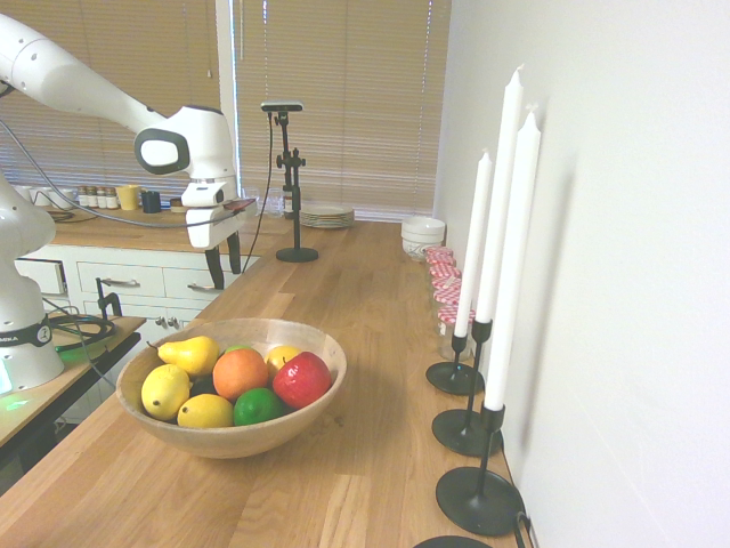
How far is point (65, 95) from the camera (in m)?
0.801
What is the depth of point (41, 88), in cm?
77.8
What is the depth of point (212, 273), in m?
0.884
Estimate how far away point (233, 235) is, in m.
0.952
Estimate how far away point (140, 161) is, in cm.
81.8
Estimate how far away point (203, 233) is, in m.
0.808
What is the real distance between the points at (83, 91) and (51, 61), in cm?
6.5
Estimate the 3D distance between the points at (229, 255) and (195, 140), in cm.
25.8
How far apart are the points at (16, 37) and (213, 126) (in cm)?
35.0
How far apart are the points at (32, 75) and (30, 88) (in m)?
0.025
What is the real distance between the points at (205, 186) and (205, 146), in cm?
7.2
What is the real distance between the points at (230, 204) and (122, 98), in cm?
30.4
